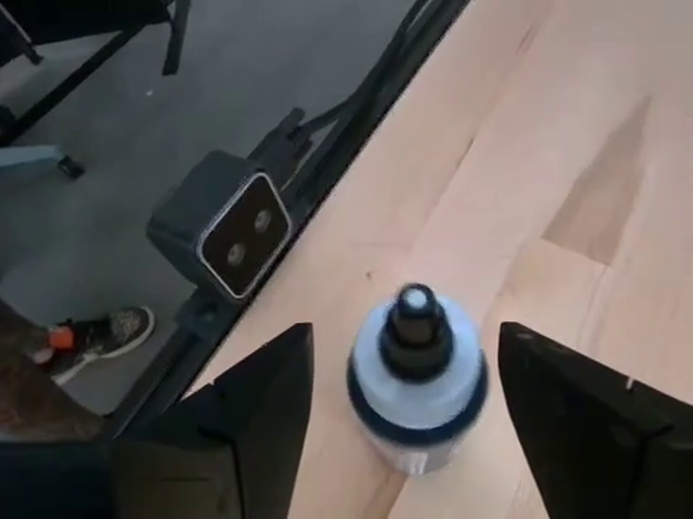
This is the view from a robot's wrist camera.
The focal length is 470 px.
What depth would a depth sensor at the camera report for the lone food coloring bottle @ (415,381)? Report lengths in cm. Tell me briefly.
Roughly 9.0 cm from the viewpoint.
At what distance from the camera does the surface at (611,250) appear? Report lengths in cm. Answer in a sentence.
It's about 20.2 cm away.
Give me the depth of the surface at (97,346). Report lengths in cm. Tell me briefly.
Depth: 105.5 cm.
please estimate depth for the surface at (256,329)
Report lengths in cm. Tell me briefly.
About 20.5 cm.
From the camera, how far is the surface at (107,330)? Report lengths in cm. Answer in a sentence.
The camera is 107.6 cm from the surface at (107,330).
